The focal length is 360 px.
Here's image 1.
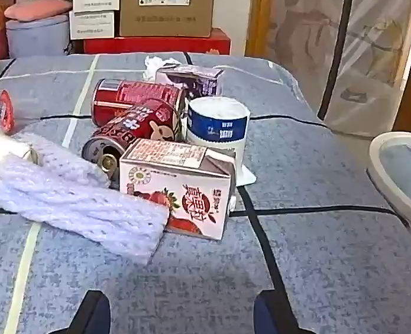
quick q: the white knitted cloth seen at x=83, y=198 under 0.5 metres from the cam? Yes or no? yes
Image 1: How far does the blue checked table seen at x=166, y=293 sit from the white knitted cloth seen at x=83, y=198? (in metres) 0.075 metres
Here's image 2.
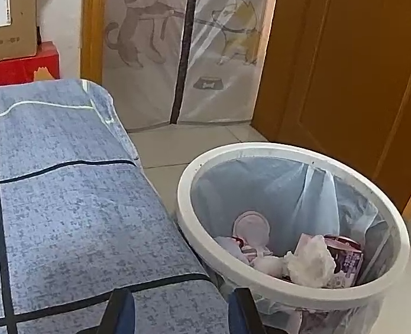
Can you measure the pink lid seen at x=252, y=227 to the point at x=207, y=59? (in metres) 1.193 metres
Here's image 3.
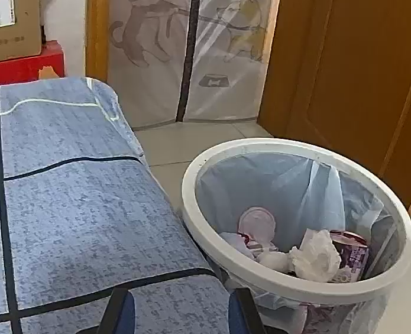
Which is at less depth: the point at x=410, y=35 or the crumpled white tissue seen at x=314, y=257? the crumpled white tissue seen at x=314, y=257
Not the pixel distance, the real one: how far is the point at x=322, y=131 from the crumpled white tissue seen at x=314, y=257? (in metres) 0.956 metres
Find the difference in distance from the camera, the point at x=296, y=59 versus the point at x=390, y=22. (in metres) 0.580 metres
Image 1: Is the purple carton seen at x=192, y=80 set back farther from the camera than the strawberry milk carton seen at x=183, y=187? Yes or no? yes
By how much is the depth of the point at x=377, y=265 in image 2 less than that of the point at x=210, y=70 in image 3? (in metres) 1.187 metres
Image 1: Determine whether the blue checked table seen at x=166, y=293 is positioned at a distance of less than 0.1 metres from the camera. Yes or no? no
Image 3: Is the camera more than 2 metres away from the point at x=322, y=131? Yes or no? no
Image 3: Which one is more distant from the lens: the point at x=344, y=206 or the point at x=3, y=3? the point at x=3, y=3
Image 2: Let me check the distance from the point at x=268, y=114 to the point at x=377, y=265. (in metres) 1.308 metres
